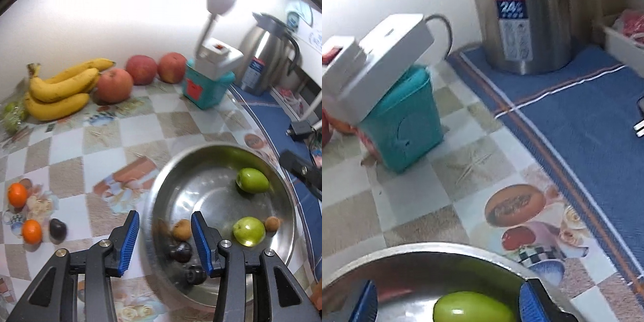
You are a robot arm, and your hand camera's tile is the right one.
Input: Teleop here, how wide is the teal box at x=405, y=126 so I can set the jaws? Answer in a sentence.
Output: The physical width of the teal box at x=405, y=126 comes out to 2.8 inches.
